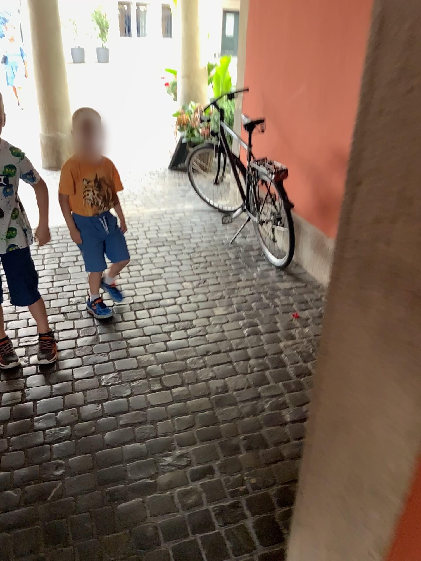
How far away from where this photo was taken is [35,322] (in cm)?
240

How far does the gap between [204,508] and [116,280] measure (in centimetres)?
166

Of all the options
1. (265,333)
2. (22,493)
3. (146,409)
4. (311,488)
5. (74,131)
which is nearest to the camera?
(311,488)

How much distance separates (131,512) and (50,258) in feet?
7.43

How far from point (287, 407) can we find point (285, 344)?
49 centimetres

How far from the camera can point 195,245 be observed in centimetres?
372

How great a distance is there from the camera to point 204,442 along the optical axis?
1914 millimetres

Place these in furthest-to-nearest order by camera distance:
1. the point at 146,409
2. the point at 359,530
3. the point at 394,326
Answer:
the point at 146,409 > the point at 359,530 > the point at 394,326

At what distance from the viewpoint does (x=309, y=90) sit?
3072mm

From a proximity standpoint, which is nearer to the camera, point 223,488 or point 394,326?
point 394,326

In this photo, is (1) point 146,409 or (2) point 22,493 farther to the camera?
(1) point 146,409

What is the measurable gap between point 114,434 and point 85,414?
0.58 feet

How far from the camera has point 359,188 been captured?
534 millimetres

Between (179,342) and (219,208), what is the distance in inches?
82.3

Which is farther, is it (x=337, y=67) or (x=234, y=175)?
(x=234, y=175)

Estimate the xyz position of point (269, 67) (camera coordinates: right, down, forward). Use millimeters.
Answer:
(460, -1583, 3566)

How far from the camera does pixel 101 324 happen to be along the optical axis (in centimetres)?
266

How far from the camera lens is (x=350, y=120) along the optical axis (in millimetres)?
2678

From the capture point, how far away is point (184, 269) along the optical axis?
11.0 feet

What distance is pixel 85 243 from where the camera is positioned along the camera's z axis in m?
2.52

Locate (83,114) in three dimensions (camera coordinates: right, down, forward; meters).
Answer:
(-0.60, -0.76, 2.22)

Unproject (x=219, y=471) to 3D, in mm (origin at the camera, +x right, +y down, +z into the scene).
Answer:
(37, 758, 1791)

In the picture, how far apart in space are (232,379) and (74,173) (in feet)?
4.26
